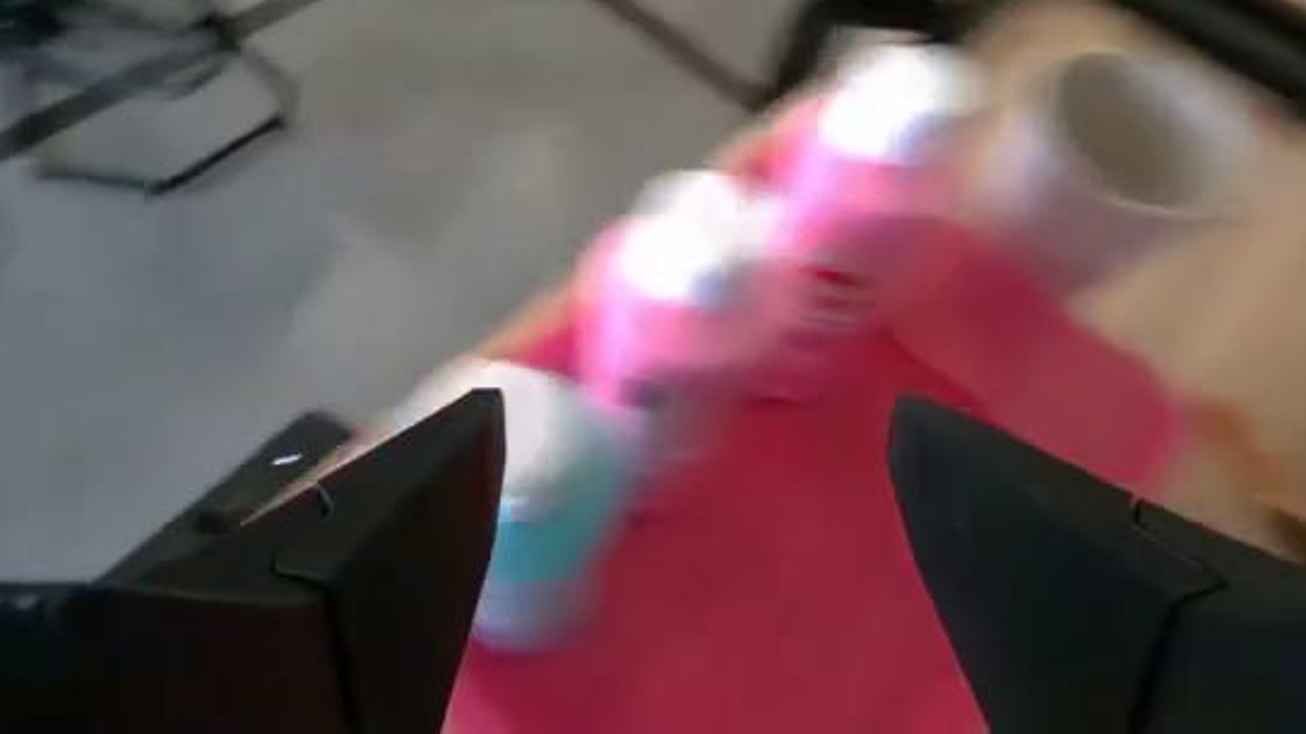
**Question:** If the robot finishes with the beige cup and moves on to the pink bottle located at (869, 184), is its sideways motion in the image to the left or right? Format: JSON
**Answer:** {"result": "left"}

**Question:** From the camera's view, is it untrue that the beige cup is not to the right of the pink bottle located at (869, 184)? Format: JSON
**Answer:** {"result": "yes"}

